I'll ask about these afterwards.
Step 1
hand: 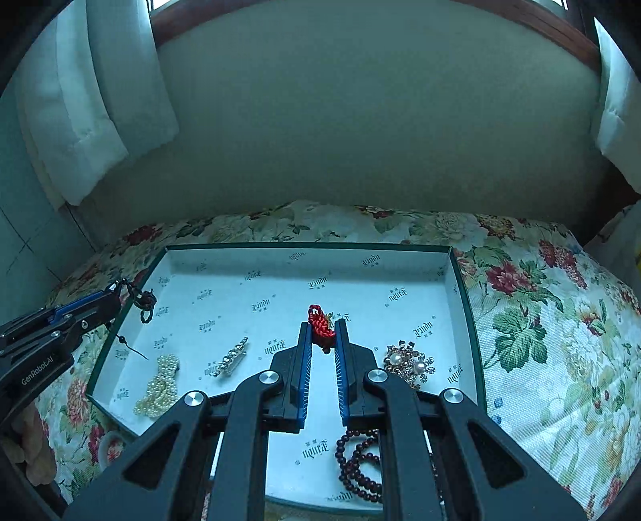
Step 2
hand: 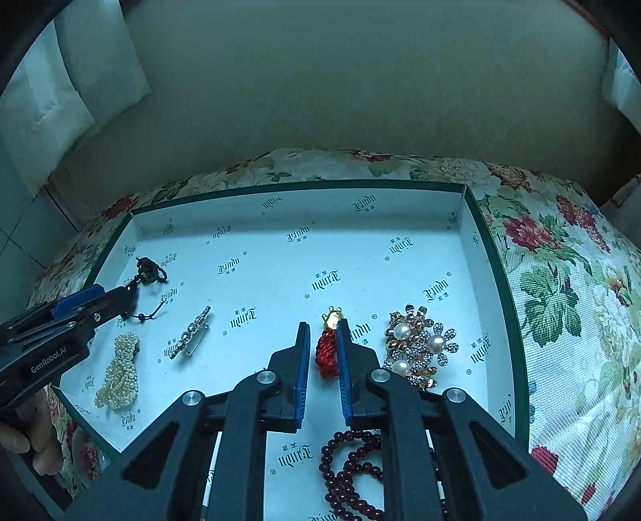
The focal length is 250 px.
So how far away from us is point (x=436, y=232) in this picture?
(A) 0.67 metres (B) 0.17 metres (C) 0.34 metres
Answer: (B)
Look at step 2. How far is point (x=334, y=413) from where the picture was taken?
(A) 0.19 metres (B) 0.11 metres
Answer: (B)
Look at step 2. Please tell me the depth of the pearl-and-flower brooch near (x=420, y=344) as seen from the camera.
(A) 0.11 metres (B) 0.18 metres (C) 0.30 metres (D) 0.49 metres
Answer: (A)
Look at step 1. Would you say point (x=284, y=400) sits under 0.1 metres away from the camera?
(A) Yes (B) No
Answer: (A)
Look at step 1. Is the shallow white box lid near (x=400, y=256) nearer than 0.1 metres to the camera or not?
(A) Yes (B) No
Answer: (B)
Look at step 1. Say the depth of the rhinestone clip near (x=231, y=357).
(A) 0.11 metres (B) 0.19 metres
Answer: (B)
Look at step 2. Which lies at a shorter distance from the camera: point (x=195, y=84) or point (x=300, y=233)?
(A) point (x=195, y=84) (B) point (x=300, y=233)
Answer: (B)
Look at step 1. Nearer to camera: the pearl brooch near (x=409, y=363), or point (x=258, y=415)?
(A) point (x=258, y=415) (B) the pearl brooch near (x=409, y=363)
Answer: (A)
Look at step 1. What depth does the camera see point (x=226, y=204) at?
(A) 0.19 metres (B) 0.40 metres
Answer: (B)
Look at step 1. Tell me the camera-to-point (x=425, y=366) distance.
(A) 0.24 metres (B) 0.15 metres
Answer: (B)
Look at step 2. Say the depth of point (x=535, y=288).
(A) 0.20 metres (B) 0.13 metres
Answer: (B)
